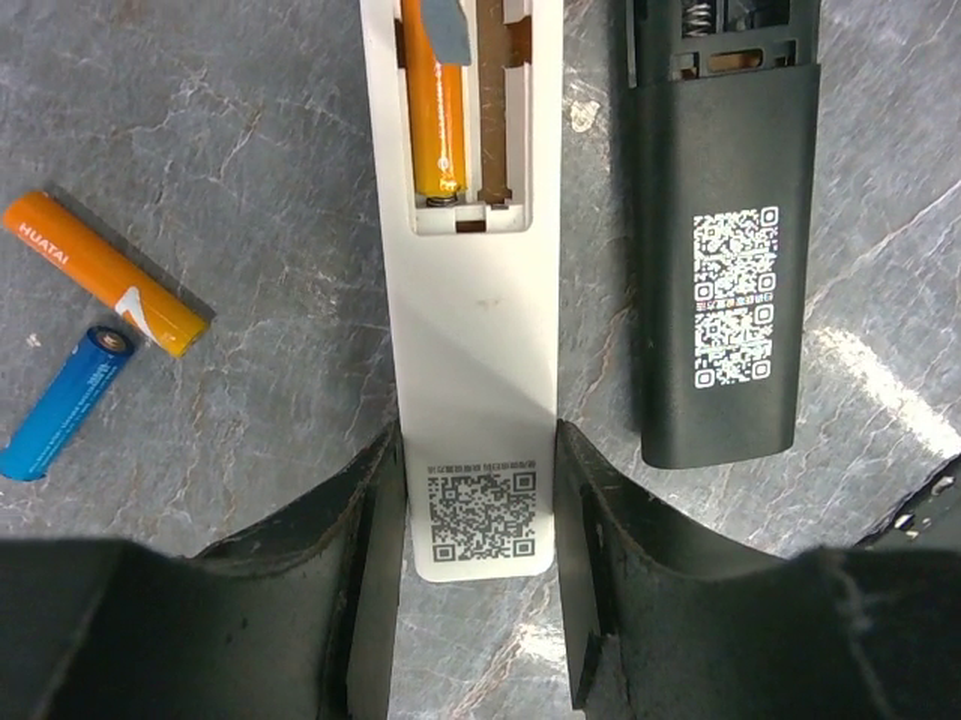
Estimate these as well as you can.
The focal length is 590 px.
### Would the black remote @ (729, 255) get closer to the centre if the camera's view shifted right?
yes

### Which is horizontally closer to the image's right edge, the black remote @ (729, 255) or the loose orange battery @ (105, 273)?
the black remote

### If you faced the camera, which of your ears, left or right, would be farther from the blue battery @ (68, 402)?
left

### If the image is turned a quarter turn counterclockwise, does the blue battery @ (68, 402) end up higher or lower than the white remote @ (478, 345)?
lower

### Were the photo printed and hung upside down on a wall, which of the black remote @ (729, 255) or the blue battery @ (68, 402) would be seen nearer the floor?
the black remote

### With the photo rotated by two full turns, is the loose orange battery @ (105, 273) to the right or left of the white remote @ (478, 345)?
left

